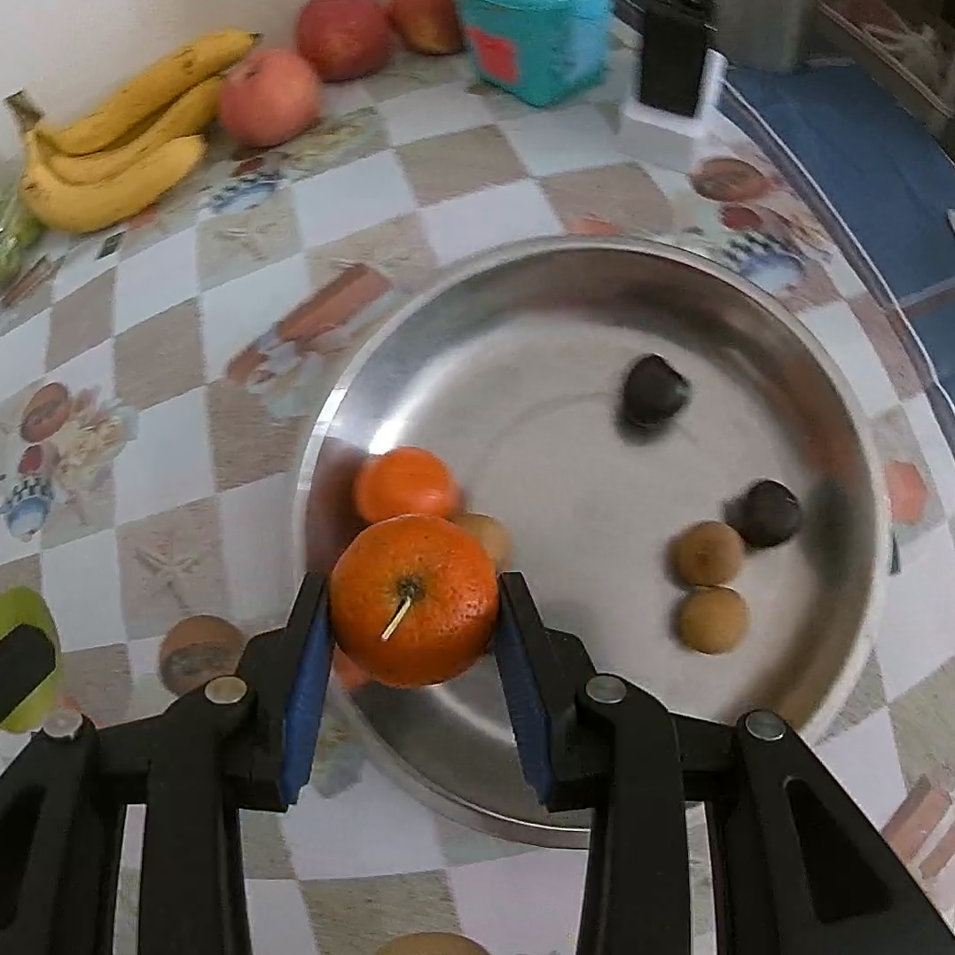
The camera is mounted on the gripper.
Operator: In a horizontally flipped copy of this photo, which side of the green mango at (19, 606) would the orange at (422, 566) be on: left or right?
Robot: left
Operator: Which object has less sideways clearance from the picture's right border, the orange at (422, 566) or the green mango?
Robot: the orange
